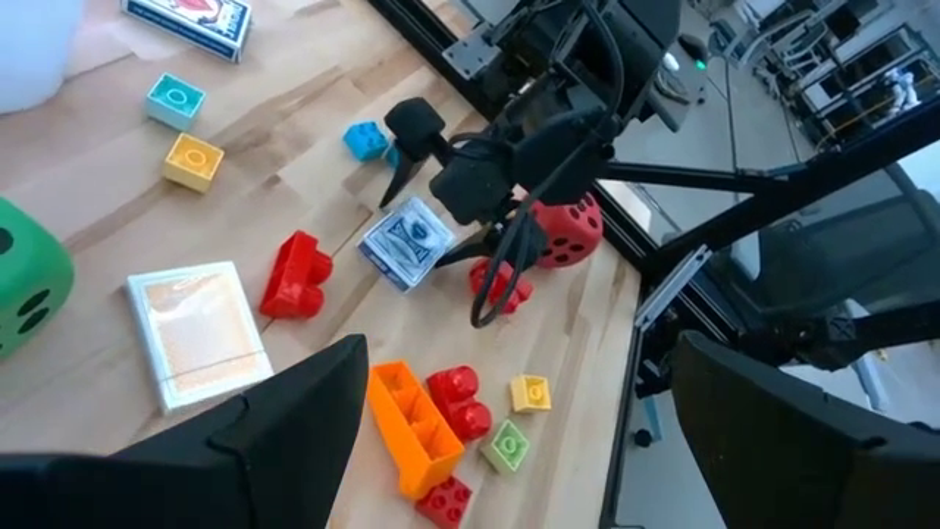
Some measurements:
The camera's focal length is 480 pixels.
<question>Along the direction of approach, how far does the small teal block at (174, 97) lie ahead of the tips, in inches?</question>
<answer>About 11.9 in along the axis.</answer>
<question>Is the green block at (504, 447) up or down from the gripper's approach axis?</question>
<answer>It's down in the gripper's frame.</answer>
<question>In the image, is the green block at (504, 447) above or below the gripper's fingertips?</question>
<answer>The green block at (504, 447) appears below the gripper's fingertips in the image.</answer>
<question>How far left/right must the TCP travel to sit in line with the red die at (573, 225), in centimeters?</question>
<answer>For the red die at (573, 225): 10.0 cm right.</answer>
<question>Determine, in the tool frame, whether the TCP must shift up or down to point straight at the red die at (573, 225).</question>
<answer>You'd move down.</answer>
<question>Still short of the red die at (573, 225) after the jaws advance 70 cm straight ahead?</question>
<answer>no</answer>
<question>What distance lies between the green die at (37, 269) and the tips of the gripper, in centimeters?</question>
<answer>Roughly 25.3 cm.</answer>
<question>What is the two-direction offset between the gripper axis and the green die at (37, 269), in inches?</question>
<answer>You'd move 8.8 in left and 0.9 in down.</answer>
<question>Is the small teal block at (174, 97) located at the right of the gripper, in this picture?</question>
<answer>no</answer>
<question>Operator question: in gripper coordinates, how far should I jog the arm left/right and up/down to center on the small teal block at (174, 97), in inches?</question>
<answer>It's 9.9 in left and 2.2 in up.</answer>
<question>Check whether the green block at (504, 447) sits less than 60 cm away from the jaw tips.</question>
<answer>yes</answer>
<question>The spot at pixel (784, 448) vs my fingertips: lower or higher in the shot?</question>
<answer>In the shot, the spot at pixel (784, 448) appears lower than the fingertips.</answer>
